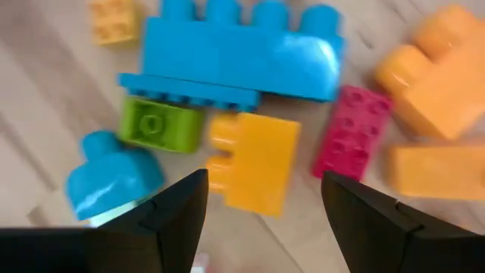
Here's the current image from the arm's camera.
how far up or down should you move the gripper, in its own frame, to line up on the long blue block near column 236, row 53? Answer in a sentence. The up/down offset of the long blue block near column 236, row 53 from the tool axis, in the end effector's frame, is 5.1 centimetres up.
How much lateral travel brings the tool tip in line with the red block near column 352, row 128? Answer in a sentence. The off-center distance of the red block near column 352, row 128 from the gripper centerline is 5.9 centimetres to the right.
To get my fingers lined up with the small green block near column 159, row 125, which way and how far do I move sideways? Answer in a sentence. The lateral offset of the small green block near column 159, row 125 from the gripper fingertips is 7.1 centimetres to the left.
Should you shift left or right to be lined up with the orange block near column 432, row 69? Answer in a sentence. To grasp the orange block near column 432, row 69, the jaws have to slide right.
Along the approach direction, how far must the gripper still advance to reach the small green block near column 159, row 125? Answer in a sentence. For the fingertips to be even with the small green block near column 159, row 125, the arm must advance 7.4 centimetres.
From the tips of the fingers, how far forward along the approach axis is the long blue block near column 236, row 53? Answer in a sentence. For the fingertips to be even with the long blue block near column 236, row 53, the arm must advance 6.7 centimetres.
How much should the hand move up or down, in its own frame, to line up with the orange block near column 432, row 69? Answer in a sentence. The up/down move of the end effector in its own frame that lines it up with the orange block near column 432, row 69 is 4.3 centimetres up.
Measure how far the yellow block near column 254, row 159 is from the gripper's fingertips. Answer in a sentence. The yellow block near column 254, row 159 is located 5.0 centimetres from the end effector's fingertips.
